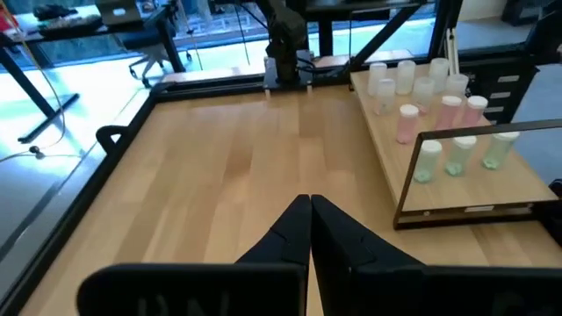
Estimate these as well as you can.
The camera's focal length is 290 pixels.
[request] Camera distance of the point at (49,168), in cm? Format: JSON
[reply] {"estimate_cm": 210.0}
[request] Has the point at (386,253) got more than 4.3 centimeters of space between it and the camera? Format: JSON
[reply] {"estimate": true}
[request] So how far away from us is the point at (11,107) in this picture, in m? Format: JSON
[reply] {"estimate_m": 2.901}
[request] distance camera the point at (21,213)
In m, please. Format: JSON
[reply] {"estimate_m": 1.779}
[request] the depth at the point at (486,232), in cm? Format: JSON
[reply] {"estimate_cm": 38.8}
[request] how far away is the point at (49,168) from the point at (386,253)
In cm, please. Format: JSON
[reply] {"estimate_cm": 270.0}
